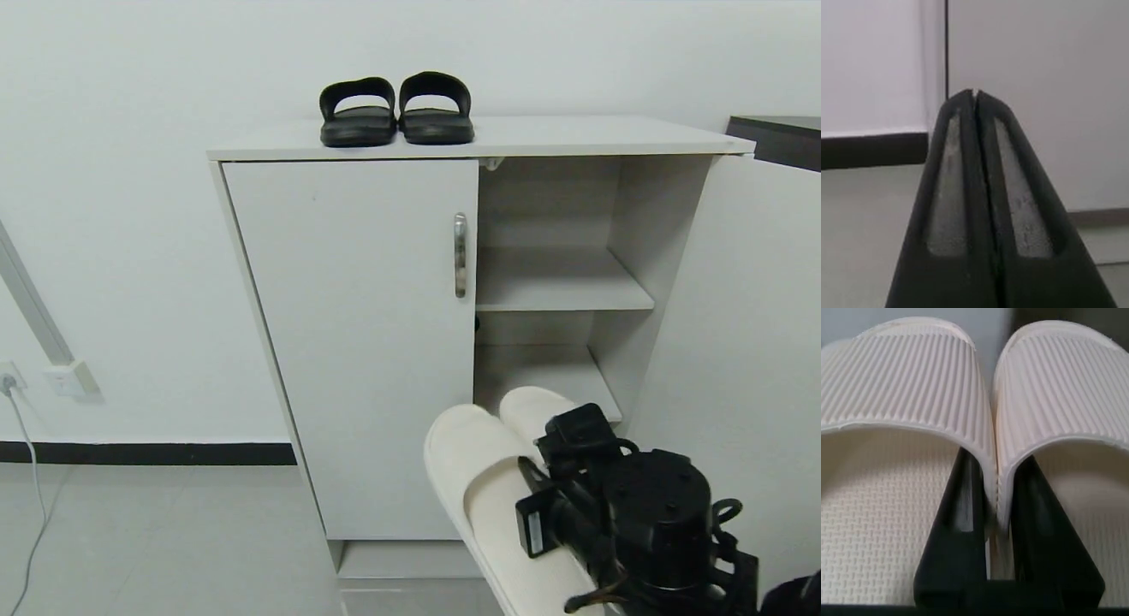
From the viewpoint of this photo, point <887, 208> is 82.7 centimeters away.
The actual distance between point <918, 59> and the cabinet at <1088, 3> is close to 35.6 centimeters.
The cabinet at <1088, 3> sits 47.3 centimeters from the camera.
